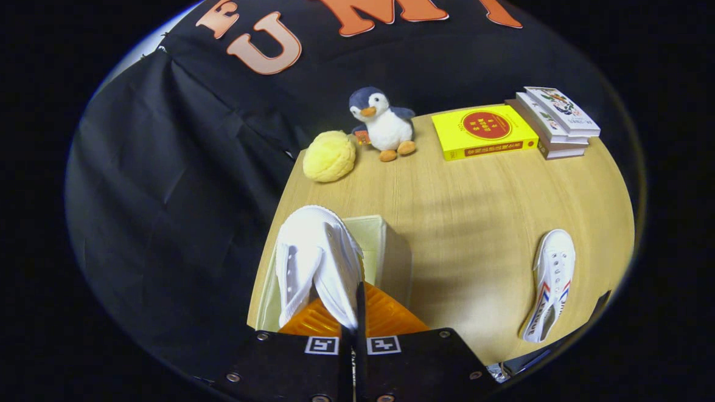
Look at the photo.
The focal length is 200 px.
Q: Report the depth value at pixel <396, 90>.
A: Pixel <396, 90> is at a depth of 55.4 cm.
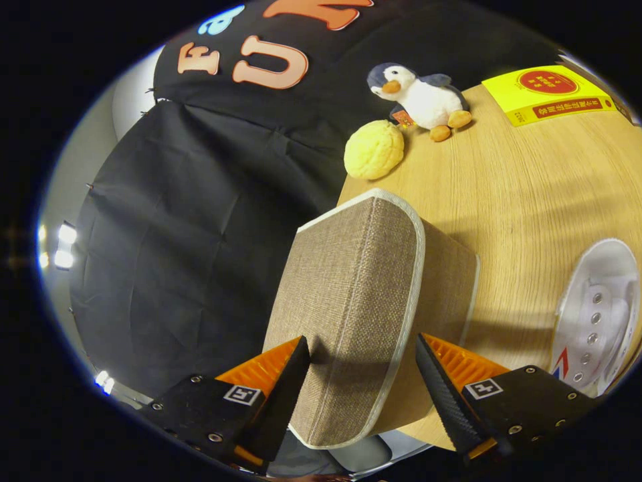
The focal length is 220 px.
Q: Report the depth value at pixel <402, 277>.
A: Pixel <402, 277> is at a depth of 13.7 cm.
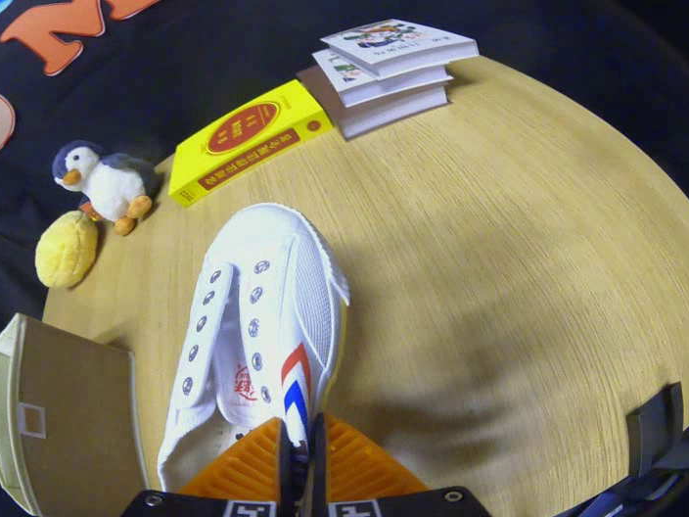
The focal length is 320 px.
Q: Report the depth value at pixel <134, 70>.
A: Pixel <134, 70> is at a depth of 42.5 cm.
